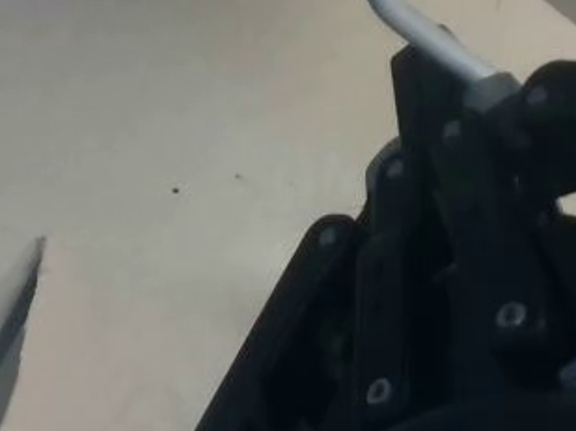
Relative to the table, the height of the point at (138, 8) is 0 mm.
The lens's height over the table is 505 mm.
